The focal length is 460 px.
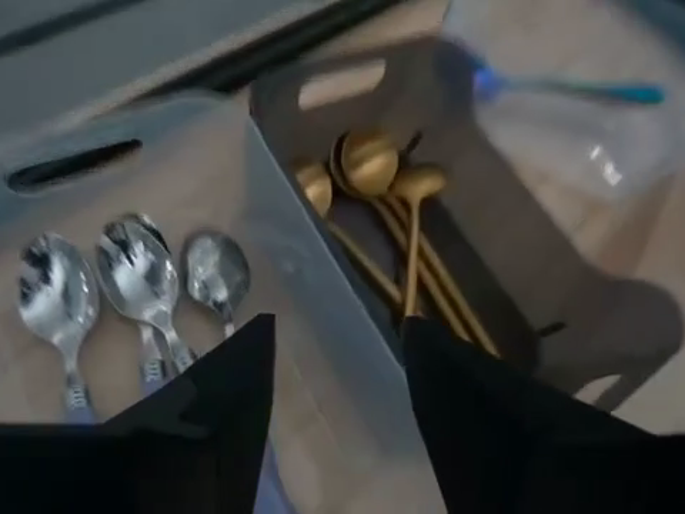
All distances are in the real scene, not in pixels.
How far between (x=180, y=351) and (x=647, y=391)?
0.925 ft

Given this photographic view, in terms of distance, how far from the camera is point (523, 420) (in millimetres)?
63

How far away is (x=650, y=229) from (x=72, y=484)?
0.42 meters

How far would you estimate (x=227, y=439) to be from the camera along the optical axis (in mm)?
61

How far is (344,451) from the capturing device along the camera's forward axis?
8.93 inches

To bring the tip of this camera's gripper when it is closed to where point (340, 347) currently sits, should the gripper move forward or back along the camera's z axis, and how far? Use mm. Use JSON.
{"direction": "forward", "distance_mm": 139}

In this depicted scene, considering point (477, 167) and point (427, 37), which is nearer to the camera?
point (427, 37)

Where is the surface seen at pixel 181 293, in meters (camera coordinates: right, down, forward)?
(-0.084, 0.019, 0.235)

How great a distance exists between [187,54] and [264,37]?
0.05m

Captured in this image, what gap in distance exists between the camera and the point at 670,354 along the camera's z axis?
0.21 meters

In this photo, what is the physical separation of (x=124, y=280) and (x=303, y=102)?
0.427 ft

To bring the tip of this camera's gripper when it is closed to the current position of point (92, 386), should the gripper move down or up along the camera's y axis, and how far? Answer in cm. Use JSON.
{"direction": "down", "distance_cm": 4.0}

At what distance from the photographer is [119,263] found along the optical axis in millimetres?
213

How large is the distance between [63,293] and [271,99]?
13.7 cm

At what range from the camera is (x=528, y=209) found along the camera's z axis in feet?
0.93

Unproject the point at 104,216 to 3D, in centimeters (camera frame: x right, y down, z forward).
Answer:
(-12.7, -2.2, 23.7)

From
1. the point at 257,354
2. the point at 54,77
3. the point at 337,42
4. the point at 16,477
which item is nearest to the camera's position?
the point at 16,477

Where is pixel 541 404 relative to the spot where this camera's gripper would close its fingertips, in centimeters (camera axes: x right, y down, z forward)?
(2.7, 0.1, -4.2)

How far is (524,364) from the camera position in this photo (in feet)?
0.92

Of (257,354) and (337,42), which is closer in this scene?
(257,354)

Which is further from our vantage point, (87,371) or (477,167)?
(477,167)

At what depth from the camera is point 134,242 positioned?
0.22 m

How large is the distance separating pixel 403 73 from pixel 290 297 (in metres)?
0.15

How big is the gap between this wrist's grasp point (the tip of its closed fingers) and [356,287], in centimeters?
6.5

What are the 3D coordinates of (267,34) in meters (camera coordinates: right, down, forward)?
(-0.052, -0.152, 0.314)

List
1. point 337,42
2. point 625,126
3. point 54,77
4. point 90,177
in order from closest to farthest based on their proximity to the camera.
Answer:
point 90,177 < point 54,77 < point 337,42 < point 625,126

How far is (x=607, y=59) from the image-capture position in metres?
0.46
